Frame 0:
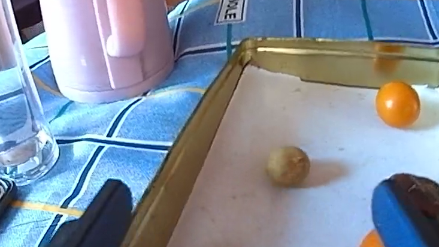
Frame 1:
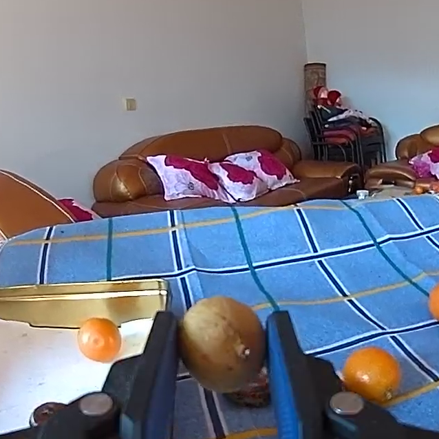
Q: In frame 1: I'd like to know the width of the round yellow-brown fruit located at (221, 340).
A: Best guess: 2.6 cm.
